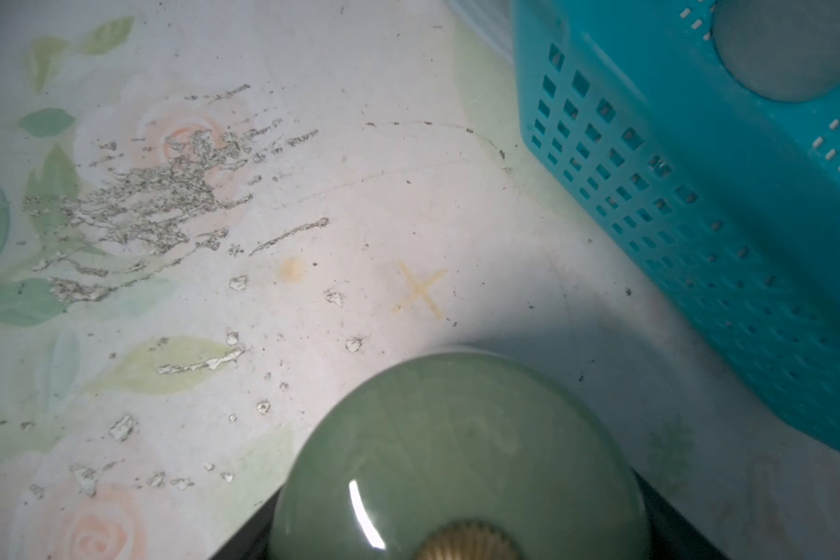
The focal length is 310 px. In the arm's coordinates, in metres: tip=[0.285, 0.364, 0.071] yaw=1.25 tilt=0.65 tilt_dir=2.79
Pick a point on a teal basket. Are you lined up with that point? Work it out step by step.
Teal basket: at (738, 189)
Where the gripper would land if it went straight down: (449, 426)
Error right in the image ≈ 0.070 m
Error up in the image ≈ 0.070 m
Image right, in the arm's axes = (cos(yaw), sin(yaw)) = (cos(1.25), sin(1.25)) = (0.315, 0.949)
Image up, in the arm's axes = (-sin(yaw), cos(yaw)) = (-0.949, 0.315)
Move = error right × image right + error up × image up = 0.070 × (0.315, 0.949) + 0.070 × (-0.949, 0.315) = (-0.044, 0.088) m
New position = tip + move = (0.285, 0.364) + (-0.044, 0.088) = (0.241, 0.452) m
Length of the move = √((-0.044)² + 0.088²) = 0.098 m
Lined up (within 0.02 m)? 0.098 ≥ 0.02, so no
